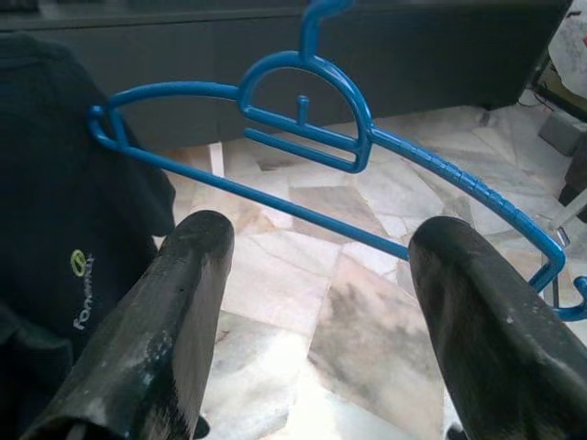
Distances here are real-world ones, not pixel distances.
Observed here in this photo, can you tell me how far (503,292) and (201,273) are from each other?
5.6cm

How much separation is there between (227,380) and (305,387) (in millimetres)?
172

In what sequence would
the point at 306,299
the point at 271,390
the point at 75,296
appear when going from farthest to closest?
the point at 306,299 → the point at 271,390 → the point at 75,296

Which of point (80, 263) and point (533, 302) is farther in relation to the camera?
point (80, 263)

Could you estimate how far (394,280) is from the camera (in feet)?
3.345

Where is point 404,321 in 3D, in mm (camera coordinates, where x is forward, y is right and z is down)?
(936, 281, 251)

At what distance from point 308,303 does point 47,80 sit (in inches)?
32.02

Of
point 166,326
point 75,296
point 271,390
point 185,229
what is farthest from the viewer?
point 271,390

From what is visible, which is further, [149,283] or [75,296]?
[75,296]

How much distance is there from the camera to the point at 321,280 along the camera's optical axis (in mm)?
1005

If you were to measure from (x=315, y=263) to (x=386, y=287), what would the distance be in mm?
206

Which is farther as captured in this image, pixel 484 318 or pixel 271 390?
pixel 271 390

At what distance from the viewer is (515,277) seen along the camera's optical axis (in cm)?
6.9

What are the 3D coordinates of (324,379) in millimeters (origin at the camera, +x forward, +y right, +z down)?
(822, 66, 350)

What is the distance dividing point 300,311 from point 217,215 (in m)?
0.865

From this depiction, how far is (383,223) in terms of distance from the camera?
1169 mm

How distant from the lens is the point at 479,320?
0.220 feet

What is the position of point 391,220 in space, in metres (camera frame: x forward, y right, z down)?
(1.181, 0.310, -0.008)

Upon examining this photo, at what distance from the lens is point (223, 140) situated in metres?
1.037

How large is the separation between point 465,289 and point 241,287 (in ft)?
3.045

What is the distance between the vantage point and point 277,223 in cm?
113.6

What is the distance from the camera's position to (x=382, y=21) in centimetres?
93.5

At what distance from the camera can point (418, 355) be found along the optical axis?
0.875m
